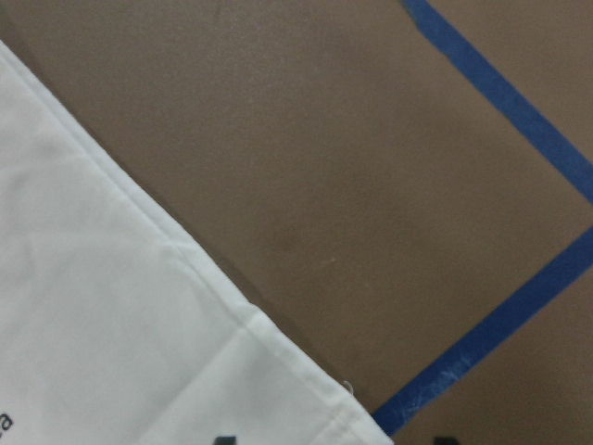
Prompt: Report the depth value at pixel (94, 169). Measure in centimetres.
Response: 17.8 cm

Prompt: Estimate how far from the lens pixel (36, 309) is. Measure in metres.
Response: 0.176 m

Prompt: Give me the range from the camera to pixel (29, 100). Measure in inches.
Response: 7.2 in

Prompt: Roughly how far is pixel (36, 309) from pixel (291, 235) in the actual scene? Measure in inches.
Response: 4.3 in

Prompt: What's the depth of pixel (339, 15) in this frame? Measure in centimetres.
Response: 17.3 cm

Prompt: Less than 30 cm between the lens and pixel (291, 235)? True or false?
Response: true

